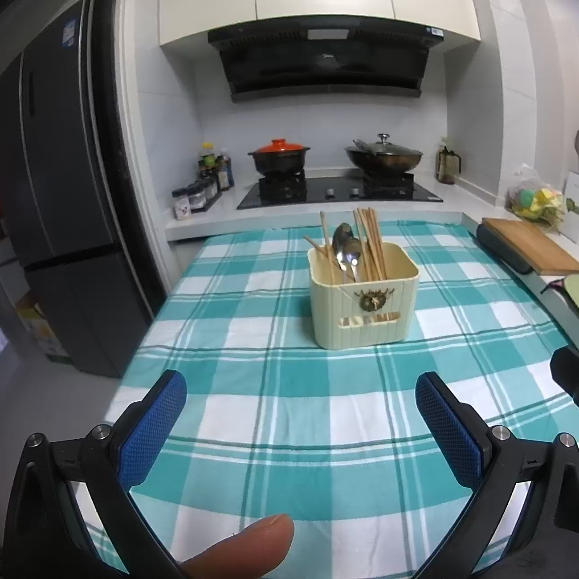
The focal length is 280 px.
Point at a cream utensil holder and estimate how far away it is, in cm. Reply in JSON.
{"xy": [369, 312], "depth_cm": 38.8}
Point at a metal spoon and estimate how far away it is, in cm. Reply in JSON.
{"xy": [352, 246], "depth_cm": 44.2}
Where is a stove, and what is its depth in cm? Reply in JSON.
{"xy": [295, 189], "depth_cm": 99.8}
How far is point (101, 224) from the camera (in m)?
0.766
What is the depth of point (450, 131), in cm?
105.9
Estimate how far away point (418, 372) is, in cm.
37.5
